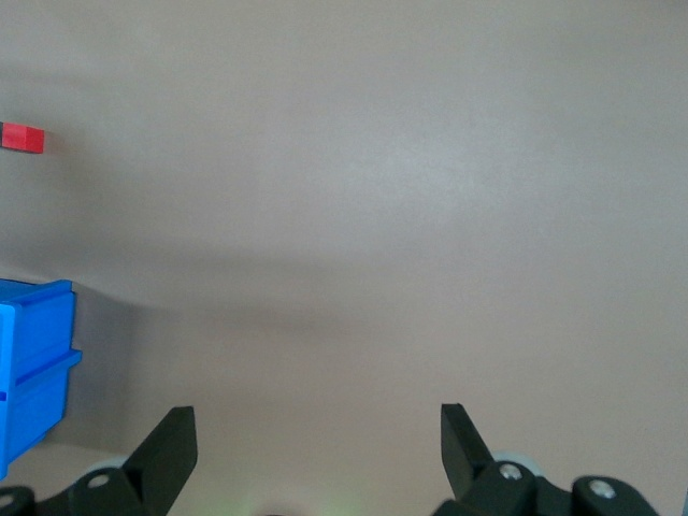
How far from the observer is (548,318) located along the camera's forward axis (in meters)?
0.665

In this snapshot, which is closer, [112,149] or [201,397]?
[112,149]

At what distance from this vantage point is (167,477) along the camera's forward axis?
4.91 inches

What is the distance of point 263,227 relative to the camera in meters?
0.657

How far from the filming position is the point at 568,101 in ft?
2.035

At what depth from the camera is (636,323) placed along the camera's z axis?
2.173 ft

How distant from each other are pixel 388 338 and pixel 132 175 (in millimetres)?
481

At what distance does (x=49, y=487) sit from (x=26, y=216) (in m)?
0.474

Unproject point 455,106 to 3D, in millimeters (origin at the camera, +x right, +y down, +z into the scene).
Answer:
(164, -231, 625)

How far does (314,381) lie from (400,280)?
0.721 ft

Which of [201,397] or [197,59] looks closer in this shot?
[197,59]

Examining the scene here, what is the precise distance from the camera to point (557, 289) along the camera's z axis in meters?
0.659

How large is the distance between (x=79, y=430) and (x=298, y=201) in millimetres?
548

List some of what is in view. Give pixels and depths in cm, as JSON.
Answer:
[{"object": "red cube", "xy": [22, 139], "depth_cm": 60.4}]

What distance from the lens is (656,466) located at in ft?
2.276

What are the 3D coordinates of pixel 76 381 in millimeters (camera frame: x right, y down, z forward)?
(-457, 206, 697)

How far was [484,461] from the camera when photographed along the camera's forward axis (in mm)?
113

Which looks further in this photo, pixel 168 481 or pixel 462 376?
pixel 462 376
